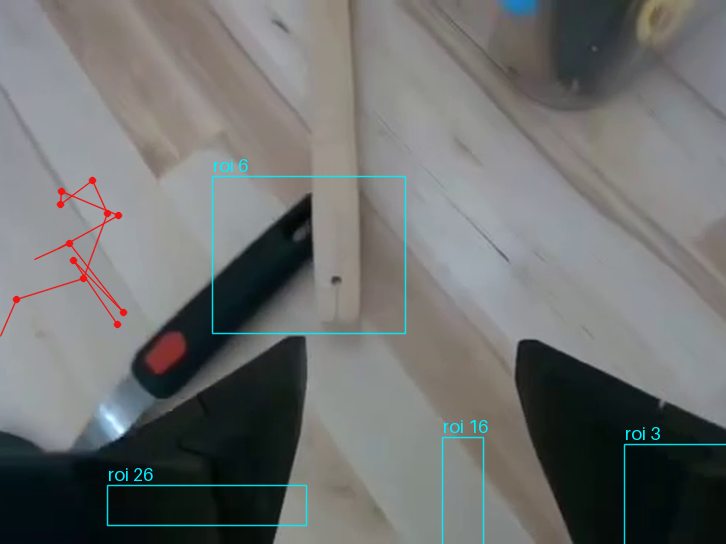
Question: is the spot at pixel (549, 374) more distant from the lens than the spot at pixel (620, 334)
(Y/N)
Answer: N

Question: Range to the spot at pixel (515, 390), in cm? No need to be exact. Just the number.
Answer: 21

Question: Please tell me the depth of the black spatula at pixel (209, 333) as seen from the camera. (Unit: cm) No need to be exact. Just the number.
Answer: 22

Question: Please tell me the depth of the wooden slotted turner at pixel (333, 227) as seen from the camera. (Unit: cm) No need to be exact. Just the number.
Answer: 22

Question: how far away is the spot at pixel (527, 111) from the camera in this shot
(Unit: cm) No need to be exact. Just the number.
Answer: 24

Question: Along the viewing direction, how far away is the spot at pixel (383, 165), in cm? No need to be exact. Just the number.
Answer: 24

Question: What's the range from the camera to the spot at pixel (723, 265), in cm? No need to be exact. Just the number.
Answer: 21

